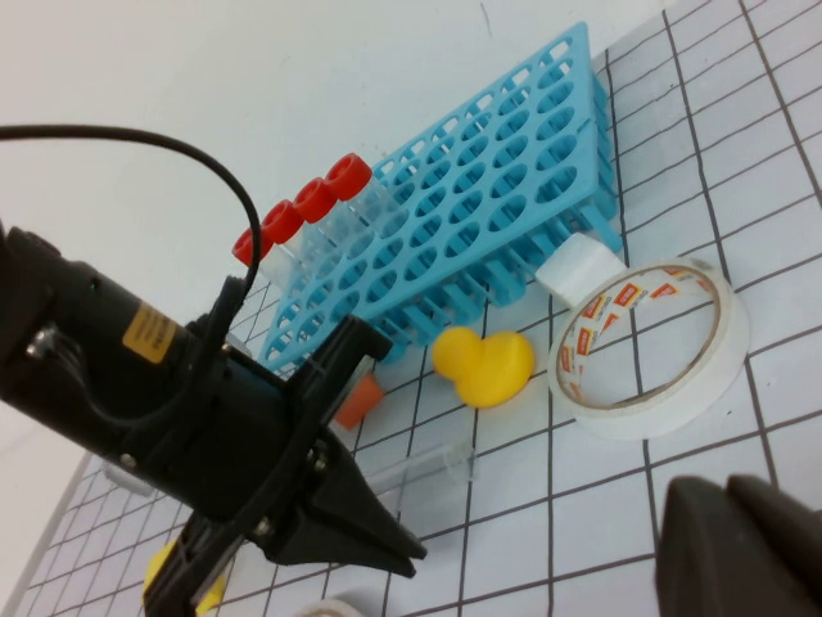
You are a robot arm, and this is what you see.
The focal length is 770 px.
**Question:** gripper aperture needed for the yellow duck @ (486, 366)? (in meters) Round it.
**Answer:** 0.04 m wide.

**Question:** Range to the blue rack @ (514, 193)? (in meters) Round it.
**Answer:** The depth is 0.44 m.

**Question:** Give the depth of the yellow duck @ (486, 366) relative to the camera. (in meters) Round it.
**Answer:** Depth: 0.41 m.

**Question:** I'd like to know the distance between the yellow duck @ (486, 366) and the blue rack @ (514, 193). (in meters) Round it.
**Answer:** Best guess: 0.10 m.

